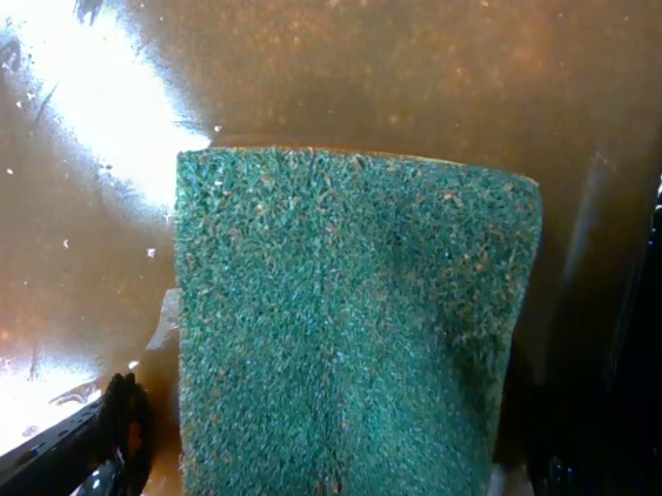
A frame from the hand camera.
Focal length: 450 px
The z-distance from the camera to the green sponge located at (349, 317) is 7.7 cm.
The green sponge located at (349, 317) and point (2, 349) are 7.8 cm apart.
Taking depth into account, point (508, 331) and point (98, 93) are 9.0 cm apart.
